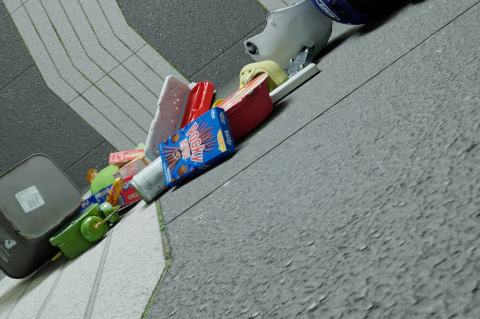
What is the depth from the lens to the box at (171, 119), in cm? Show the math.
Opposite edges: (175, 76), (150, 160)
Actual span parallel to the image plane: about 18.7 cm
Apparent span = sqrt((175 - 150)^2 + (160 - 76)^2) = 88 px
Focal length: about 490 px
Depth = focal length * actual span / apparent span = 490 * 18.7 / 88 = 104.1 cm
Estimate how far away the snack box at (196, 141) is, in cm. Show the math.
Opposite edges: (162, 164), (230, 127)
Actual span parallel to the image plane: about 13.6 cm
Apparent span = sqrt((230 - 162)^2 + (164 - 127)^2) = 77 px
Depth = focal length * actual span / apparent span = 490 * 13.6 / 77 = 86.5 cm
